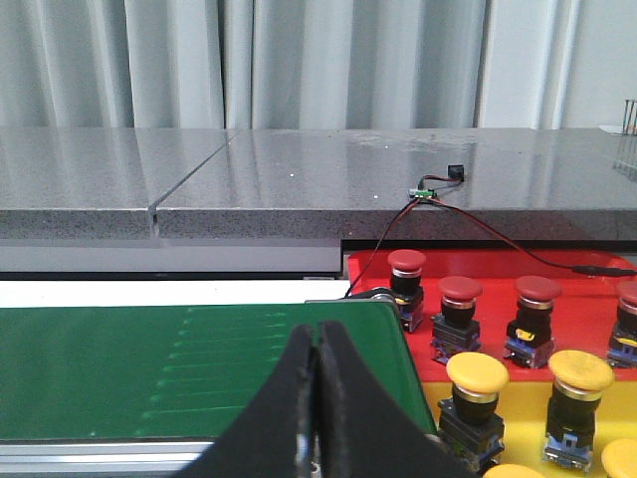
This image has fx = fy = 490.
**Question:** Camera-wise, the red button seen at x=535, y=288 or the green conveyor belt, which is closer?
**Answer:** The green conveyor belt

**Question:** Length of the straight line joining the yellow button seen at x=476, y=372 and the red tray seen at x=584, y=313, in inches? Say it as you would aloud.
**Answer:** Eleven inches

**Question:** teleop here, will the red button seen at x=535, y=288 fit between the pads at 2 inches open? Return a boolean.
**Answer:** True

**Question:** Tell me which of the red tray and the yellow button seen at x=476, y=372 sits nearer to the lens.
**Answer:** The yellow button

